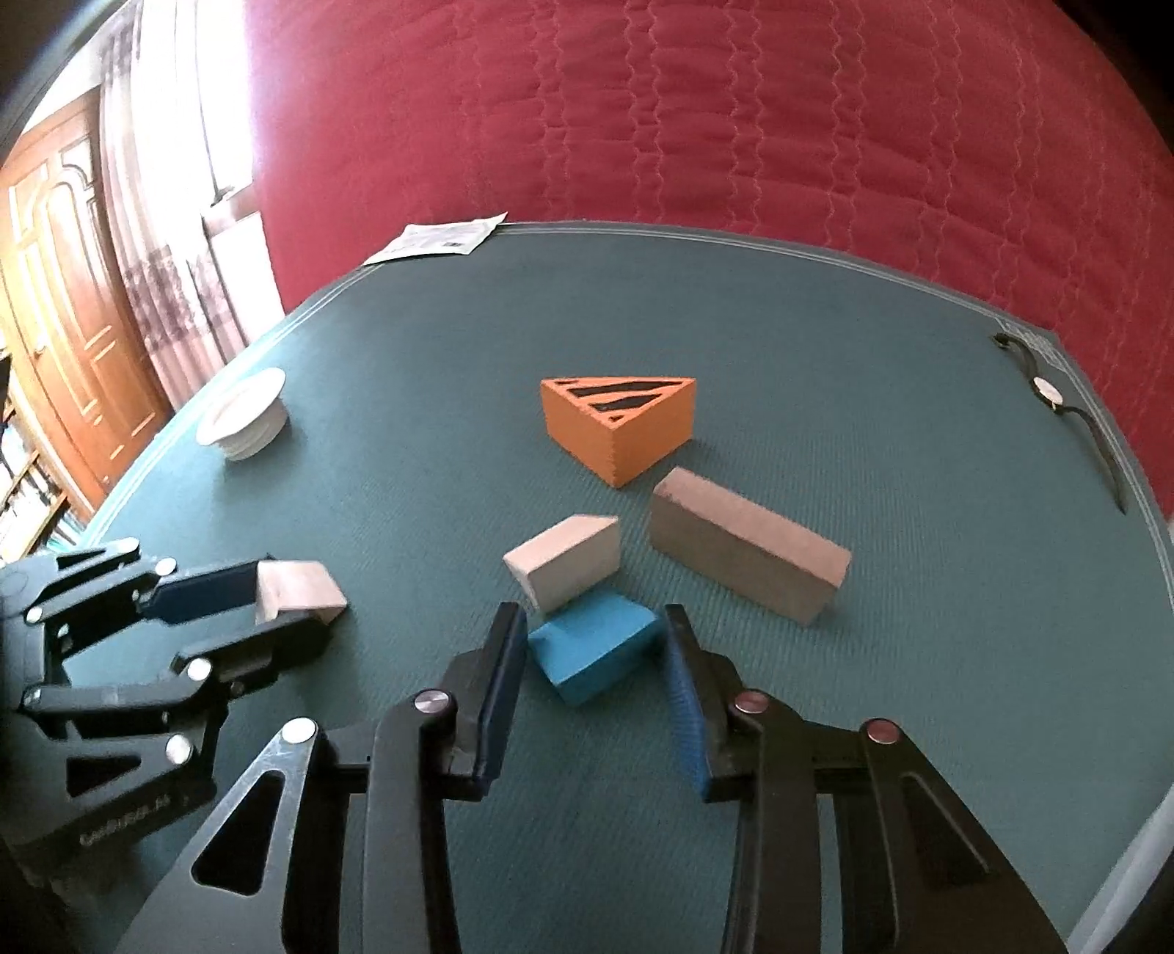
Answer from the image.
[request] Which should a helper touch first if told to work through the objects from right to left in this photo, the tan rectangular block at x=772, y=561 or the paper slip at x=450, y=236?
(A) the paper slip (B) the tan rectangular block
[reply] B
[request] If I crop a thin strip at a time from the left side, which of the paper slip at x=450, y=236 or the tan rectangular block at x=772, y=561 stays in the picture longer?
(A) the paper slip (B) the tan rectangular block
[reply] B
